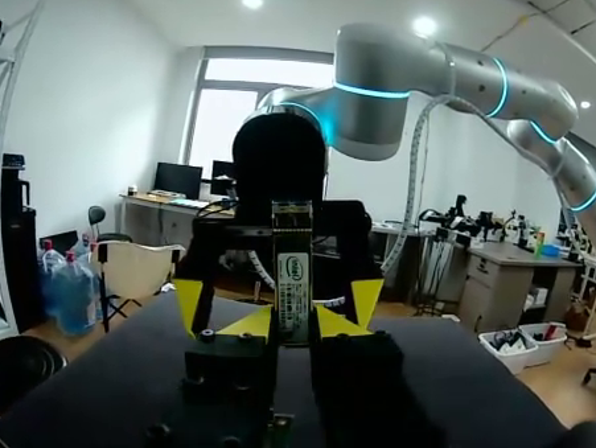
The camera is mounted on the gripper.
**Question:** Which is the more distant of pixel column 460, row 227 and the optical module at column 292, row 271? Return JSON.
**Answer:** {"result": "pixel column 460, row 227"}

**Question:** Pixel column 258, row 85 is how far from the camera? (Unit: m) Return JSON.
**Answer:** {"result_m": 2.94}

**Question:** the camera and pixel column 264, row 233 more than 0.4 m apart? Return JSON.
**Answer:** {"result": false}

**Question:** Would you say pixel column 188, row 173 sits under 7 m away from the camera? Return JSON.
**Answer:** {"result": true}

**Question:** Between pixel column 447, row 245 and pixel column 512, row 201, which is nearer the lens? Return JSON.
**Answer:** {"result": "pixel column 447, row 245"}

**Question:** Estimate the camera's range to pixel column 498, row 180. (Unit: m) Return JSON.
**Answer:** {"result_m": 2.65}

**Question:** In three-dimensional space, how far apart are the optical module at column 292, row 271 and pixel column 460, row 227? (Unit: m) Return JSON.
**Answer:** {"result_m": 2.14}

